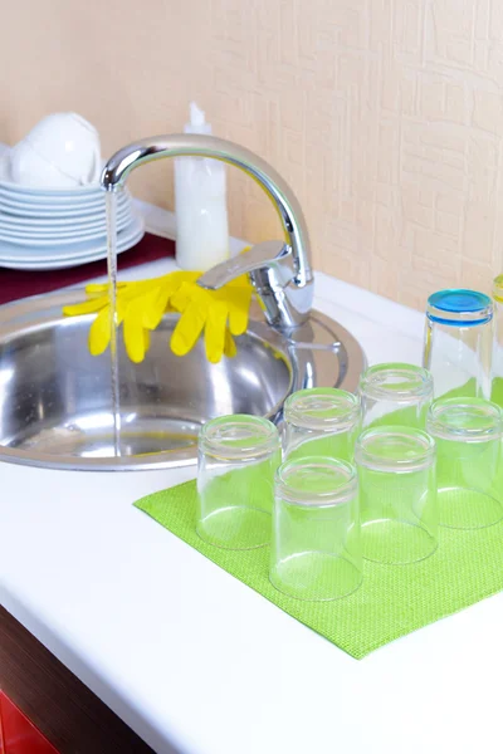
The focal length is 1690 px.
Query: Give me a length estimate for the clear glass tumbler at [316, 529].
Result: 0.12 meters
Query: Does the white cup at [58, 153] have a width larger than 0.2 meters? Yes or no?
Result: no
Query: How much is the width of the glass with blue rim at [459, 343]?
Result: 0.06 meters
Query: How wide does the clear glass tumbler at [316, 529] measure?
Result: 0.07 meters
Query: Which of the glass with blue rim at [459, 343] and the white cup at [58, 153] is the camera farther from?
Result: the white cup
